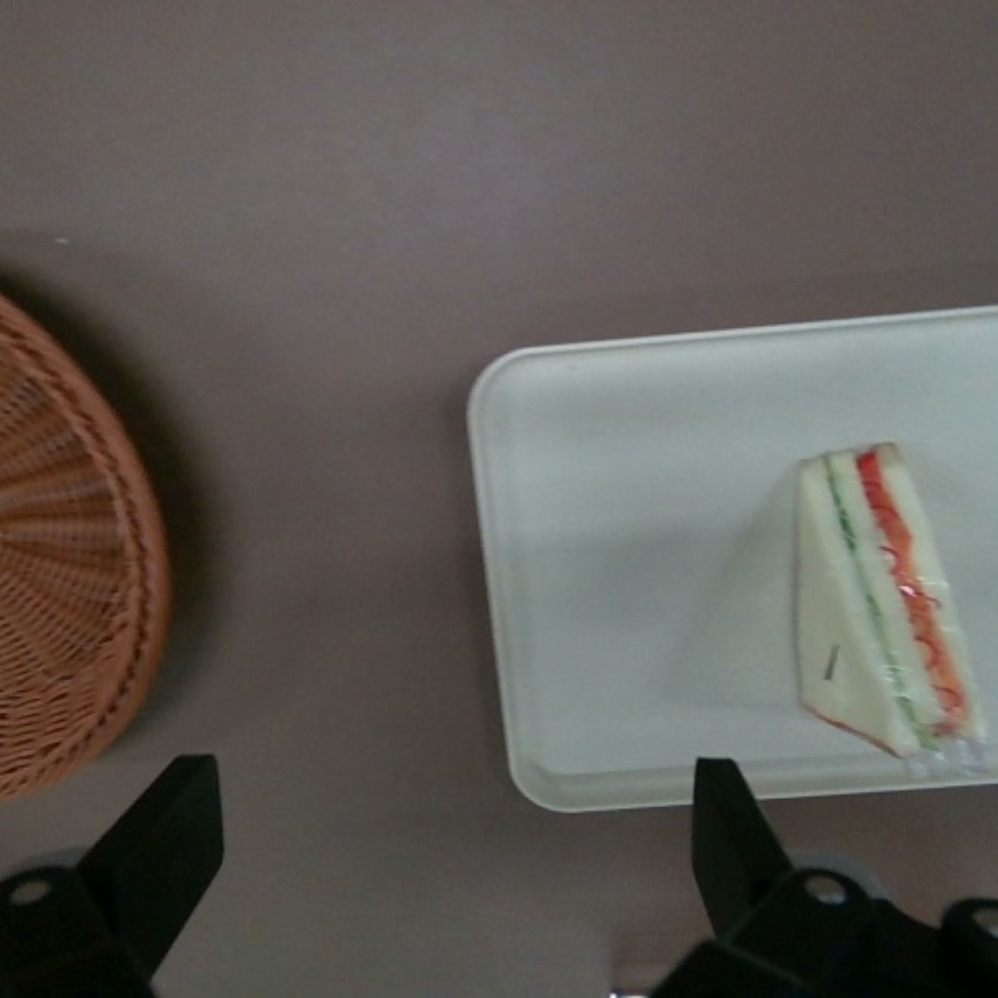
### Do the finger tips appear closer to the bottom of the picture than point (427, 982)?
No.

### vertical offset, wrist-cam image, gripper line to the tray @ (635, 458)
In the tool frame, the up-or-down offset from the tool line to the tray is 3.7 cm up.

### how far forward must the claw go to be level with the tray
Measured along the approach axis, the fingertips are short of the tray by 25.6 cm.

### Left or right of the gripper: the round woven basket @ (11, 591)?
The lateral correction needed for the round woven basket is to the left.

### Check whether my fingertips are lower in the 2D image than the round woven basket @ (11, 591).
Yes.

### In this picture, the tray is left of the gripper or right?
Horizontally, the tray is offset from the gripper to the right.

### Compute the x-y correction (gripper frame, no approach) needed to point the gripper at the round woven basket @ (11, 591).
To line the gripper up with the round woven basket @ (11, 591) in its own frame, it should move 25.9 cm left and 3.5 cm down.

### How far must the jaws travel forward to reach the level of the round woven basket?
The round woven basket lies ahead of the gripper tips, along the gripper axis, by 26.3 cm.

